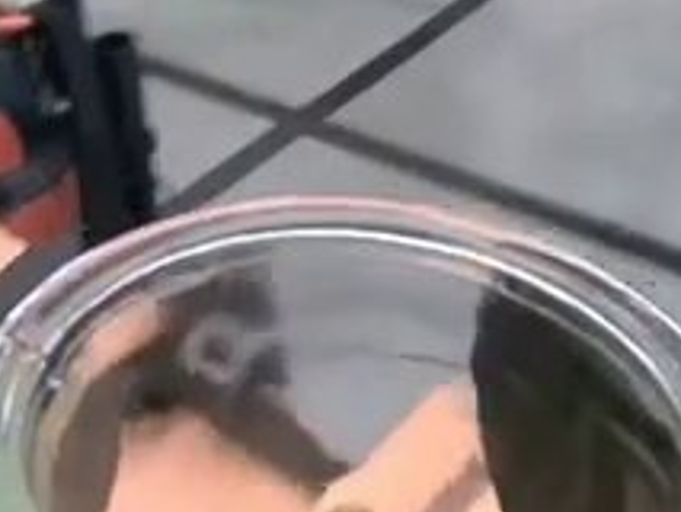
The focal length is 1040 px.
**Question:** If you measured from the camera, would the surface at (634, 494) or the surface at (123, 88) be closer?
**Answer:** surface at (634, 494)

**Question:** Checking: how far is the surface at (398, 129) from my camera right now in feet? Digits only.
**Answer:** 7.2

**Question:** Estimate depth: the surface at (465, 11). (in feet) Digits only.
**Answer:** 8.5

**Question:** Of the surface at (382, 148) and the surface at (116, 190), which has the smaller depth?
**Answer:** surface at (116, 190)

